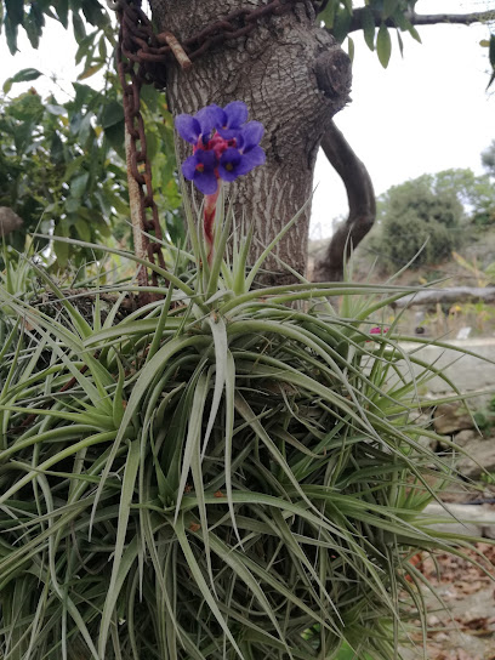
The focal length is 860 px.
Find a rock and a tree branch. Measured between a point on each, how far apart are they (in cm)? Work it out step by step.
Rock: pixel (451, 419), depth ≈ 406.8 cm
Tree branch: pixel (356, 205), depth ≈ 235.8 cm
Difference across the image ≈ 101.9 cm
Depth difference = 406.8 - 235.8 = 171.0 cm
Distance = √(difference across the image² + depth difference²) = √(101.9² + 171.0²) = 199.1 cm
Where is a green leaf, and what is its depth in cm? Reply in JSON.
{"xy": [368, 28], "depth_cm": 198.4}
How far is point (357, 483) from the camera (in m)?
1.346
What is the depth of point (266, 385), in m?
1.296
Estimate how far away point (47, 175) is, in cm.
240.1
